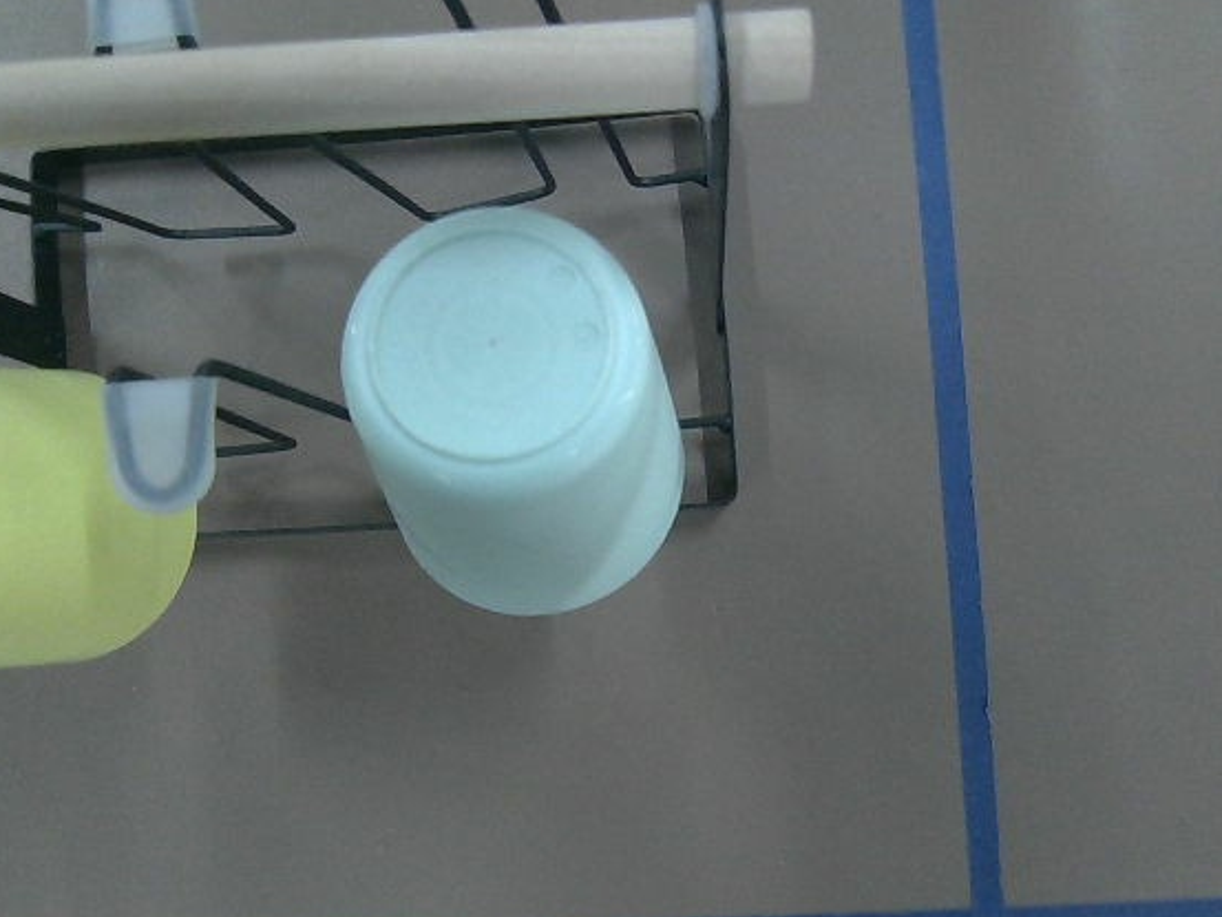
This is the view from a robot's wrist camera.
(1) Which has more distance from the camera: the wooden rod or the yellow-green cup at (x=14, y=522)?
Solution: yellow-green cup
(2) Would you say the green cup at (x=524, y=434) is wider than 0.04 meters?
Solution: yes
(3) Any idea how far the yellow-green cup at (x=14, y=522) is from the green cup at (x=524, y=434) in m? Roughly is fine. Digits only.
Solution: 0.11
